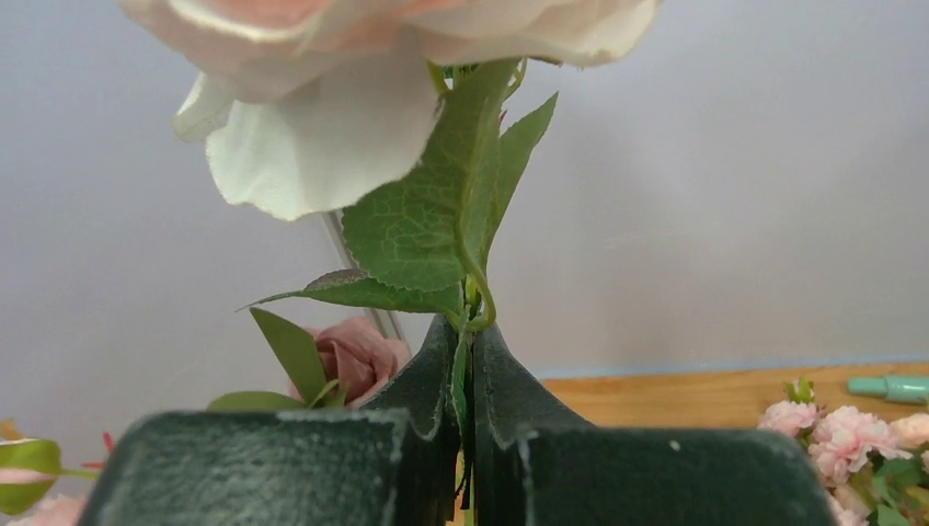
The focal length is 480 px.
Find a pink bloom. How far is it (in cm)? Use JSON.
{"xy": [852, 433], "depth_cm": 44.6}
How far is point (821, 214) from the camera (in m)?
0.533
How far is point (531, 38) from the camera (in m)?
0.058
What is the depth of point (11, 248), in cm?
26.8
